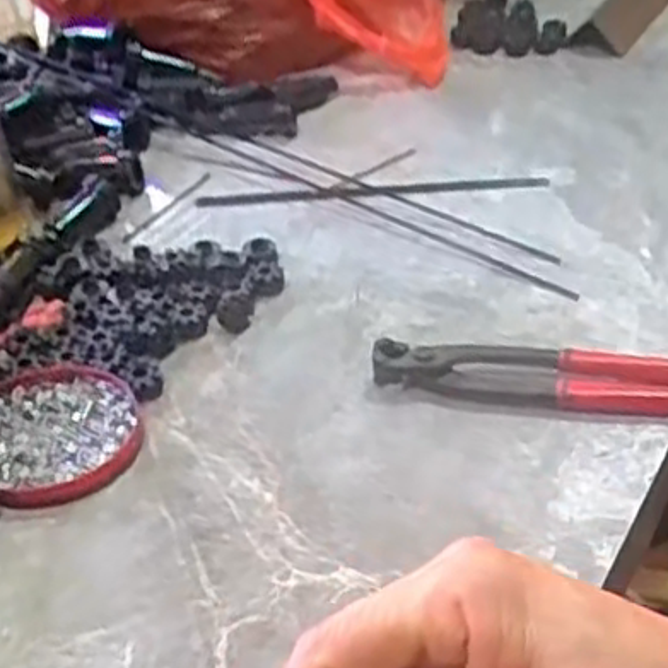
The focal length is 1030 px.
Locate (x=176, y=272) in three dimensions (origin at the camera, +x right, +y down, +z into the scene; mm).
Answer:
(-81, -30, 585)

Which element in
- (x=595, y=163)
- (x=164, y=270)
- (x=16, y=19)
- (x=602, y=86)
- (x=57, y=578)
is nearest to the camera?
(x=57, y=578)

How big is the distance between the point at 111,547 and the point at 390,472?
0.12 meters

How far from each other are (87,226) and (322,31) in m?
0.24

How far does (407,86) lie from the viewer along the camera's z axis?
75.2 cm

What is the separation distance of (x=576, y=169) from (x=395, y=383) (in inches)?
9.16

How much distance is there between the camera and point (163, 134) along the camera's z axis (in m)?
0.72

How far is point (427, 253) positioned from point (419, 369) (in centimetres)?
12.5

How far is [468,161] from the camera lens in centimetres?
67.6

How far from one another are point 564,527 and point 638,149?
0.32 meters

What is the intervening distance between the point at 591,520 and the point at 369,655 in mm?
217

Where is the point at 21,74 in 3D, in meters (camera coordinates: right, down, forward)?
(-0.199, -0.164, 0.759)

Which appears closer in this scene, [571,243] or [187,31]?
[571,243]

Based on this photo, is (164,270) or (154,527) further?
(164,270)

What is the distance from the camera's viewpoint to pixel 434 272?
589 mm

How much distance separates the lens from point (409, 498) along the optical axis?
0.45 m

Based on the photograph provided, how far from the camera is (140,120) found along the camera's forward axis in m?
0.73

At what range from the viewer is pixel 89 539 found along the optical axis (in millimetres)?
454

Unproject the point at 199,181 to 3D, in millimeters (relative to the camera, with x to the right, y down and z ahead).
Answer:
(-80, -91, 690)

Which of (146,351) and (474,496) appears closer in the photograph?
(474,496)

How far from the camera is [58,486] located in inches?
18.53

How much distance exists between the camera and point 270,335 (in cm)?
55.1

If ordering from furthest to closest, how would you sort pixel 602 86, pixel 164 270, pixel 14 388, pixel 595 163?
pixel 602 86 → pixel 595 163 → pixel 164 270 → pixel 14 388
